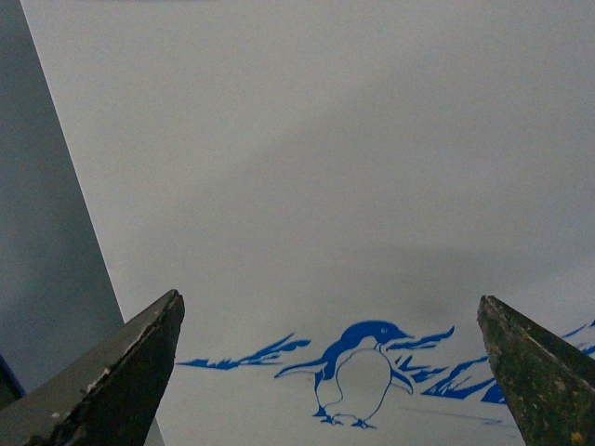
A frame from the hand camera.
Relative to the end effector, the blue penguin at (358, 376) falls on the right.
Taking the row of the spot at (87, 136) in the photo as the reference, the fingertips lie below it.
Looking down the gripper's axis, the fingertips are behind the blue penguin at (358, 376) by 99 mm.
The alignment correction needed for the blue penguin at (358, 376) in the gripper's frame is 35 mm right and 155 mm down.
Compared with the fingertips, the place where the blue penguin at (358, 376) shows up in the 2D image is lower.
